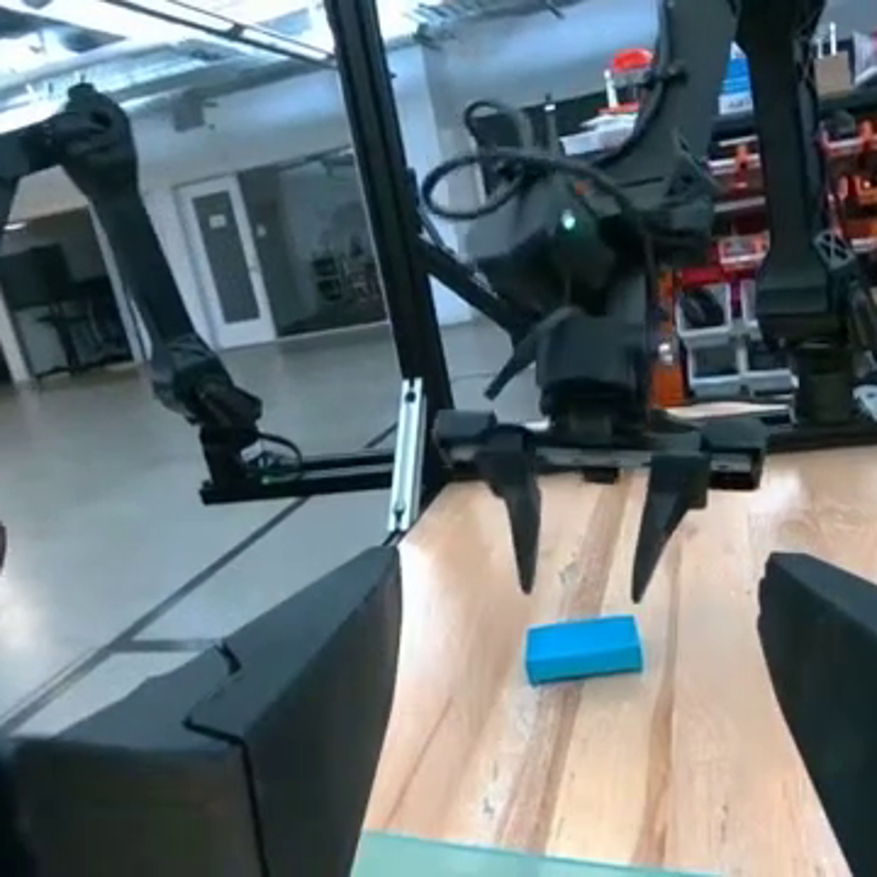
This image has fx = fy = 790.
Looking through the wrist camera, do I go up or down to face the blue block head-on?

Down.

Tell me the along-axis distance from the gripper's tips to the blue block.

About 25.8 cm.

